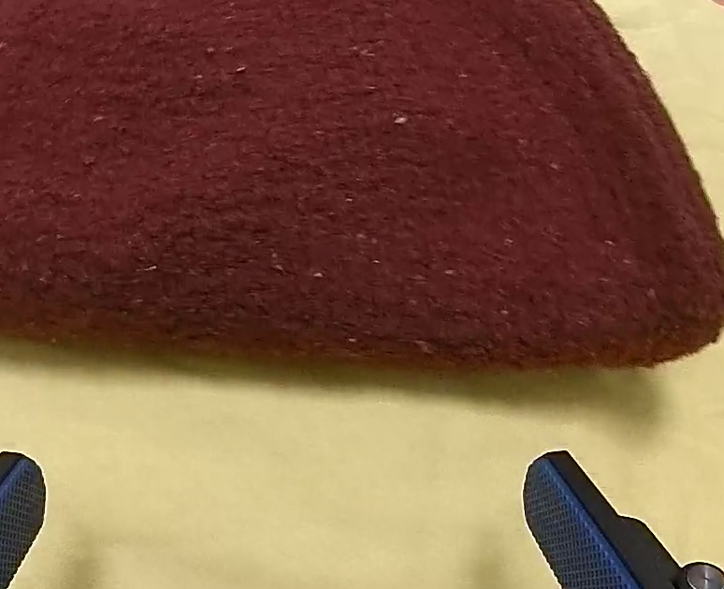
| camera proximity the spot at 12,587 vs the spot at 22,544 | The spot at 22,544 |
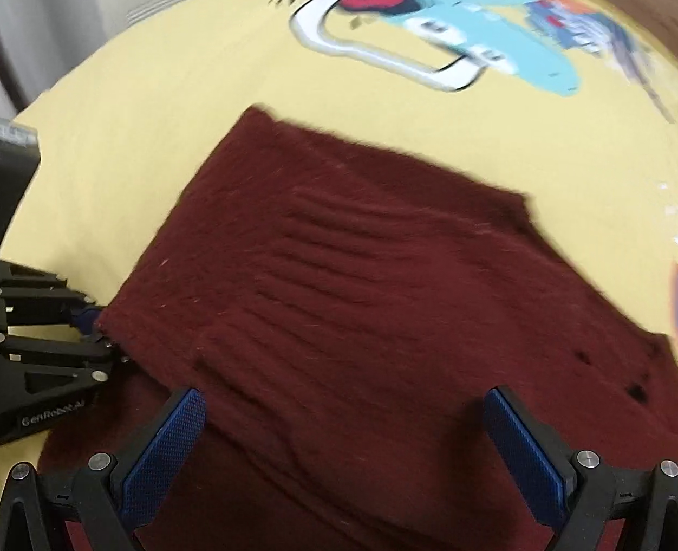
| camera proximity the spot at 163,186 vs the spot at 150,37 | The spot at 163,186 |
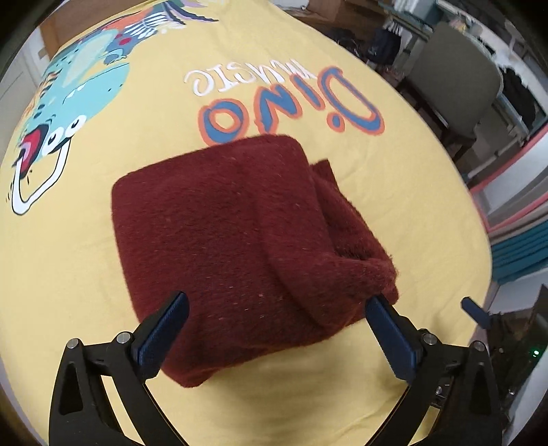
| camera proximity the spot at 298,66 vs the spot at 214,348 | The spot at 214,348 |
